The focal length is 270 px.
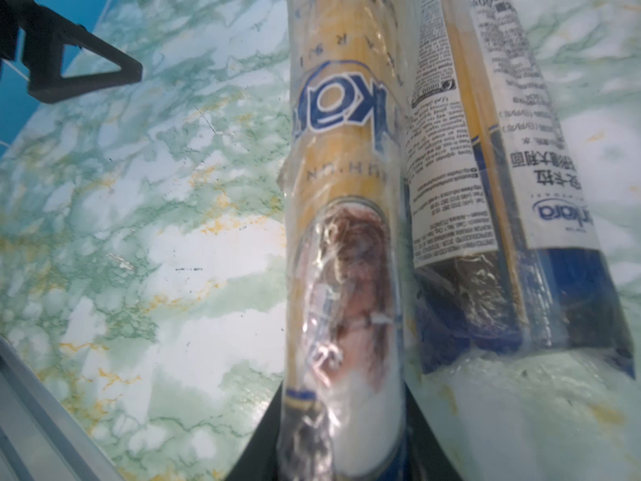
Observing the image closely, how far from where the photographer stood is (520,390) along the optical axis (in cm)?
11.1

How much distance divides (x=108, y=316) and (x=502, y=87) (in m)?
0.313

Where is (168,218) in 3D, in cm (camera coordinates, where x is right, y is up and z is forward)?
(-13.4, 1.9, 24.8)

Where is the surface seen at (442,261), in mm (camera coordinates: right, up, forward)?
(54, -9, 115)

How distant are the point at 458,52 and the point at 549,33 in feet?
0.261

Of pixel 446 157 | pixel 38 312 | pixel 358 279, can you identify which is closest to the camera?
pixel 358 279

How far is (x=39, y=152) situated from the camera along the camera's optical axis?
1.370 feet

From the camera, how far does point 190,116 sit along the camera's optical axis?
0.295 meters

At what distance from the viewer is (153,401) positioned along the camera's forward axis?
18.7 cm

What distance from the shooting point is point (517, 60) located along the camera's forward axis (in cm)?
13.5

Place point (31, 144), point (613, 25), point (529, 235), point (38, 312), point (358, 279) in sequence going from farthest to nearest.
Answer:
point (31, 144) → point (38, 312) → point (613, 25) → point (529, 235) → point (358, 279)

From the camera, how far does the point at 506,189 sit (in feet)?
0.358

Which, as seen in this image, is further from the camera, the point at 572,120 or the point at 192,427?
the point at 192,427

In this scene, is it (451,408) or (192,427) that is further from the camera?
(192,427)

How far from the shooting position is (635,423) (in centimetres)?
9.4

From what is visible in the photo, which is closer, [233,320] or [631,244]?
[631,244]

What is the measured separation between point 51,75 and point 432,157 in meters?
0.299

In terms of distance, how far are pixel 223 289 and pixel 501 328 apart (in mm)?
167

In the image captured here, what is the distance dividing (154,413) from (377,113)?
0.699ft

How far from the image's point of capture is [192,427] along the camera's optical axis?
168 mm

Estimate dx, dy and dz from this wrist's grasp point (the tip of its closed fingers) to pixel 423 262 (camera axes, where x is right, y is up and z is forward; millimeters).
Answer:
(43, 39, 28)

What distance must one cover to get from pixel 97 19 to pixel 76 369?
0.707m

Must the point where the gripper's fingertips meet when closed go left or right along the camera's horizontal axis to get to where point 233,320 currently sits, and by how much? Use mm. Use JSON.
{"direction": "left", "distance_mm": 62}

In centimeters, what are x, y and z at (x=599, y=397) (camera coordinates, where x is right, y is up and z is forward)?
(11.1, -5.9, 10.0)

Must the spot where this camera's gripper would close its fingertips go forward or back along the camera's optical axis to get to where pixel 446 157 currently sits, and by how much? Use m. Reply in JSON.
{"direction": "forward", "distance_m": 0.028}

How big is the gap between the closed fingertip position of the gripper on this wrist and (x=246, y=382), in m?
0.089

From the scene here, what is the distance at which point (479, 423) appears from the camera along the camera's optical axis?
11.3 cm
